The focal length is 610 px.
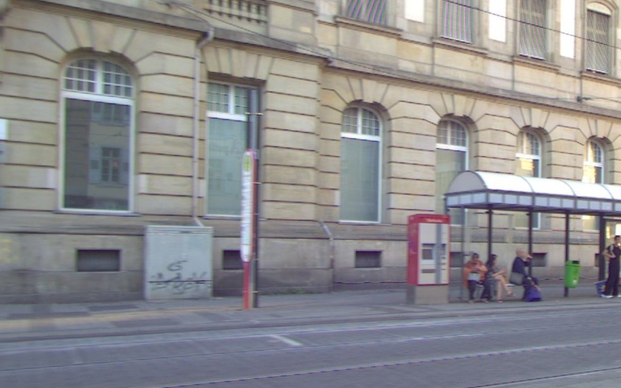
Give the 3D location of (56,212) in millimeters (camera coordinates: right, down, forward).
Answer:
(-5449, 409, 14316)

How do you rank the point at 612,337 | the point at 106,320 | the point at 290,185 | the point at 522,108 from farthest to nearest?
the point at 522,108
the point at 290,185
the point at 106,320
the point at 612,337

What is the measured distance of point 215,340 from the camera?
8466 mm

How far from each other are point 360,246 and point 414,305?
21.4 feet

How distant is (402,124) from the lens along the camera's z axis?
19051mm

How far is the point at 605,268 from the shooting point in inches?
629

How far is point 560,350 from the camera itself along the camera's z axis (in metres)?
7.42

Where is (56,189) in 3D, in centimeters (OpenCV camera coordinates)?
(-562, -5, 1482)

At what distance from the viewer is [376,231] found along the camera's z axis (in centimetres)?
1820

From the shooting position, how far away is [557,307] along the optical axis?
1234 cm

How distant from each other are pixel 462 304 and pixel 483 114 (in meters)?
9.90

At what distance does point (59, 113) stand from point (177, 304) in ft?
18.2

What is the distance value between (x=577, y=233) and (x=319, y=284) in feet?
35.7

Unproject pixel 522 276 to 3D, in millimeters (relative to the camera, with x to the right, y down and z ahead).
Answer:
(5244, 1963, 14561)

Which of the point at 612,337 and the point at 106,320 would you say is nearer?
the point at 612,337

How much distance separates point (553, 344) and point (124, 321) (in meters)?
6.29

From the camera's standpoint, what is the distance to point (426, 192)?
19.3 meters

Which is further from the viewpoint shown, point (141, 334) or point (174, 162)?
point (174, 162)

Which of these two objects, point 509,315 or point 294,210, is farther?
point 294,210

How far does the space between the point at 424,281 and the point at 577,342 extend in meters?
5.85

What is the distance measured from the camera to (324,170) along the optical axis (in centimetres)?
1792

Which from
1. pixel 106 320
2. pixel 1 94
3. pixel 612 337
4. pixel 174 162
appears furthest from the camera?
pixel 174 162

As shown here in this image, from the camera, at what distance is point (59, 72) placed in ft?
49.6
